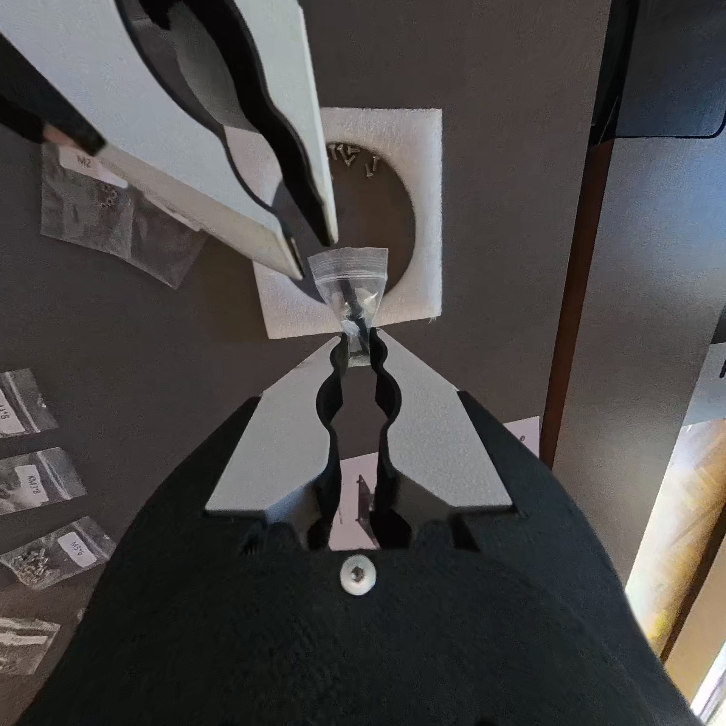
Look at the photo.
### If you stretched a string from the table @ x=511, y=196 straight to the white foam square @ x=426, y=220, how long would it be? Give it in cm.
Around 6.8 cm.

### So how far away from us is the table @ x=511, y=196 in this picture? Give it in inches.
Maybe 8.1 in.

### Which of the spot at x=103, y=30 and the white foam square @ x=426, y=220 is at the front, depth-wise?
It's the spot at x=103, y=30.

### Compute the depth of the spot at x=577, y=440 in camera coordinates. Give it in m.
About 0.297 m from the camera.

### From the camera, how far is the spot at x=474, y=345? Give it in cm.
It's roughly 23.8 cm from the lens.

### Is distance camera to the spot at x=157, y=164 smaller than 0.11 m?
yes

